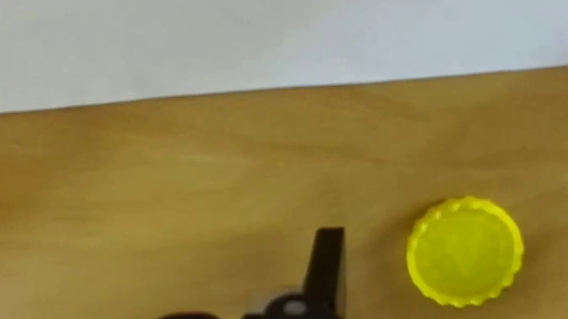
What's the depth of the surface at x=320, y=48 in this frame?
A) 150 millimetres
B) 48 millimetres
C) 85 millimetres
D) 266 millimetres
A
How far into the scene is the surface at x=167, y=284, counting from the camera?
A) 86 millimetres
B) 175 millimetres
B
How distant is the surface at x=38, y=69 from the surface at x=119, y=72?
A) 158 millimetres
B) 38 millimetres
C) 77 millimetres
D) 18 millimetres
D
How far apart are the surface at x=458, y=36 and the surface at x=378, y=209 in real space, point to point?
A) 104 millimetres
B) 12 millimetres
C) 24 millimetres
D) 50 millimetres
D
